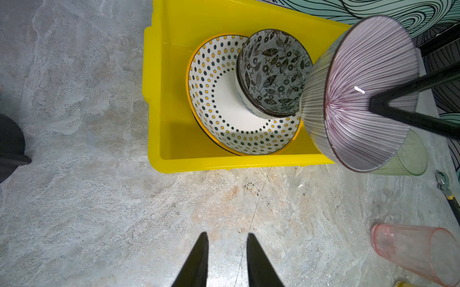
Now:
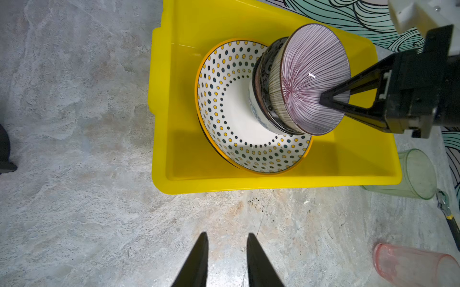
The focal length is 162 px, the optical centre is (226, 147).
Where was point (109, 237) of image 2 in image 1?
[115, 221]
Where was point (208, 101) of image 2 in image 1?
[200, 92]
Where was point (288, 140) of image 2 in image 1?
[278, 126]
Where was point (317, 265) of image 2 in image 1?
[314, 245]
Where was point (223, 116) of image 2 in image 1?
[214, 106]
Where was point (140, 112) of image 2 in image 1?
[138, 107]
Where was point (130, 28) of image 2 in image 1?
[127, 32]
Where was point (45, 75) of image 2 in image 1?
[52, 78]
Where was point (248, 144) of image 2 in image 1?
[239, 131]
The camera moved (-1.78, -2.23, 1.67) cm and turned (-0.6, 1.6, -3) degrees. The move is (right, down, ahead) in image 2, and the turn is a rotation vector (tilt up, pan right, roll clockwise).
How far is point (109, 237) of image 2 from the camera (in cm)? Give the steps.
Match in image 1: (115, 221)
Lens distortion: small, but non-square pixels can throw off triangulation
Estimated depth: about 20.9 cm
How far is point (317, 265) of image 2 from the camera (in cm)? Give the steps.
Match in image 1: (314, 245)
Lens distortion: small, but non-square pixels can throw off triangulation
Estimated depth: about 29.2 cm
